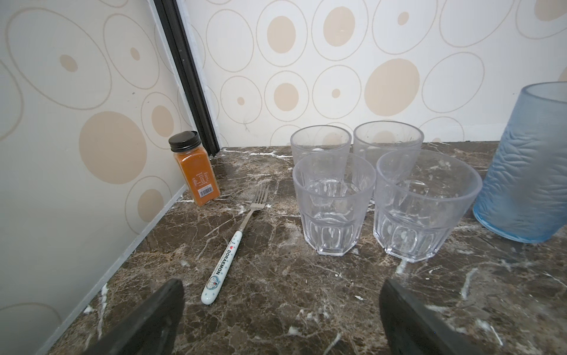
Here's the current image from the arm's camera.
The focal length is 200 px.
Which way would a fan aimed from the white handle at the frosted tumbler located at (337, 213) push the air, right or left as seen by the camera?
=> Right
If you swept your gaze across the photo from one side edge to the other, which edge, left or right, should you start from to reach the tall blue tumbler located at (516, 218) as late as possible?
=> Left
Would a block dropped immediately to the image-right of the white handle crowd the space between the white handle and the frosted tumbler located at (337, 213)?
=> Yes
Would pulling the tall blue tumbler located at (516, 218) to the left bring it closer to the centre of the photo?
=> Yes
